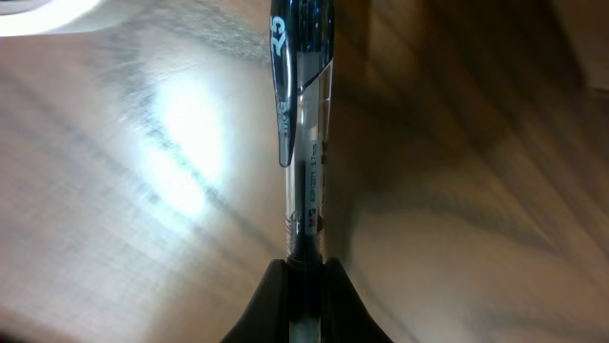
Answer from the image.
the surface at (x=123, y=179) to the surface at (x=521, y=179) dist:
0.150 m
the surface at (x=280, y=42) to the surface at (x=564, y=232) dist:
0.139 m
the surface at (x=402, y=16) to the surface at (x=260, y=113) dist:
0.053 m
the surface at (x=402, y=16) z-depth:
0.092 m
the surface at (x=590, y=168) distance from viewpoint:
0.114 m
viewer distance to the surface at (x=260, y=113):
0.104 m
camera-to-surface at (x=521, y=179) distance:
0.116 m
